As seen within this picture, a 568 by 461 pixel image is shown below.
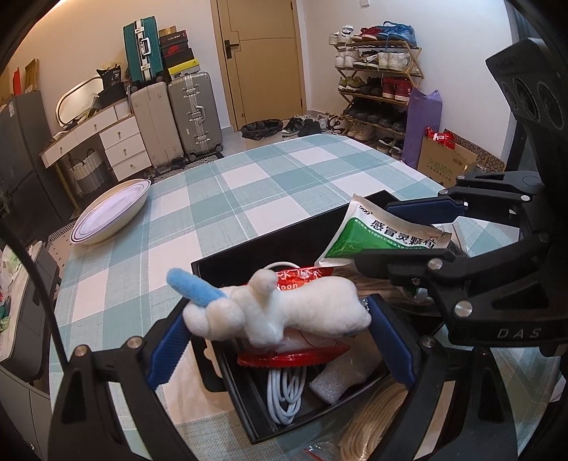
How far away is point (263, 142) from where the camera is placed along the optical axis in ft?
3.77

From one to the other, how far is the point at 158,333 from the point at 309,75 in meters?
2.71

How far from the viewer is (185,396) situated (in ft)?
0.42

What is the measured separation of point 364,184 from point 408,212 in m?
0.21

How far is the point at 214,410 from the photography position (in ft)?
0.40

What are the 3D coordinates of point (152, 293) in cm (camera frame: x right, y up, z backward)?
(-14.7, -6.5, -20.8)

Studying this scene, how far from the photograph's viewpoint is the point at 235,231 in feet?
0.89

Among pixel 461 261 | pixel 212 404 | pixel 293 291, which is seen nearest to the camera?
pixel 461 261

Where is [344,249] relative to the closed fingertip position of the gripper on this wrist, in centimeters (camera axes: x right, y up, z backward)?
(3.9, 2.6, -0.2)

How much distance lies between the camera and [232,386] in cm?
8.1

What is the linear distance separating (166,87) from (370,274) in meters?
1.85

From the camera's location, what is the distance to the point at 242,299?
0.296 ft

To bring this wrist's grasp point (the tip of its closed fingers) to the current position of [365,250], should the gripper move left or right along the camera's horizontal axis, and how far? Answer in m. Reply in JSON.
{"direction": "right", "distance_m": 0.046}

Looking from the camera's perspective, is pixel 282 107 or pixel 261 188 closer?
pixel 261 188

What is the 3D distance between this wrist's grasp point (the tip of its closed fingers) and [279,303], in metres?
0.03

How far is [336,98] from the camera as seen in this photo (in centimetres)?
185.1

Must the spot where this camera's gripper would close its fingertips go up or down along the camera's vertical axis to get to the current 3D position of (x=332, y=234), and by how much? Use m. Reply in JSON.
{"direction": "up", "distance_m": 0.036}

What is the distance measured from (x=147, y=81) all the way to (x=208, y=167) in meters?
1.51

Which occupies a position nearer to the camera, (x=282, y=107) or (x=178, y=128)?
(x=178, y=128)

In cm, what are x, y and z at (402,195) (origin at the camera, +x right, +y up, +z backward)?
(18.8, 6.3, -30.2)

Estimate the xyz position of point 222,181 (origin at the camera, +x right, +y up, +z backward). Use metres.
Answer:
(-0.109, 0.099, -0.379)

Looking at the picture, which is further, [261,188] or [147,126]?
[147,126]

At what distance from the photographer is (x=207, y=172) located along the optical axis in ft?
1.37

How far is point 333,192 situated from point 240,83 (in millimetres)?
2195

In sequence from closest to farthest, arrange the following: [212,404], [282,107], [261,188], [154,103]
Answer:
[212,404] < [261,188] < [154,103] < [282,107]

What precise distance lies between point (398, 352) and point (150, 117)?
6.165ft

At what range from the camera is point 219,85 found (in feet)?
5.73
